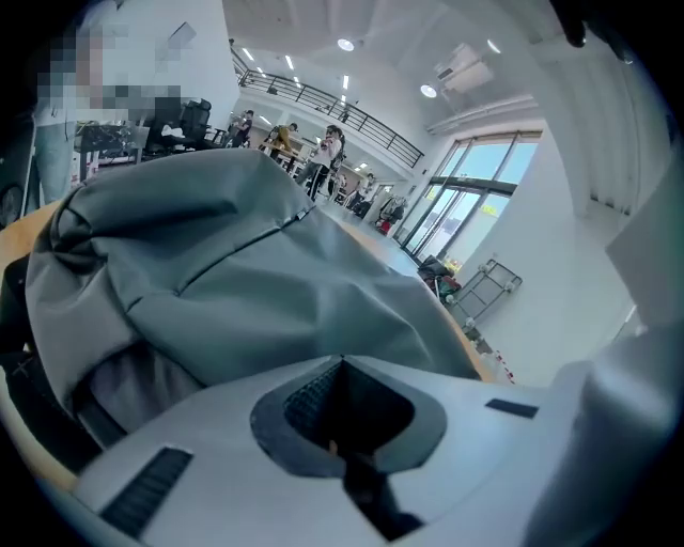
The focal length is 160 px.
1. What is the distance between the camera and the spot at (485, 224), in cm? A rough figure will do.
about 263 cm
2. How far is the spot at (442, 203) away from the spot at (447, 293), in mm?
about 3081 mm
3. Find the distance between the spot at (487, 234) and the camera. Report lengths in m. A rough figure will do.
about 2.22 m
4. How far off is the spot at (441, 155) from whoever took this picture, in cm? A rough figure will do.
about 407 cm
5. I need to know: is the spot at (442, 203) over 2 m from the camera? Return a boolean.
true
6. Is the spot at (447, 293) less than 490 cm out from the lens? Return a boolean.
true
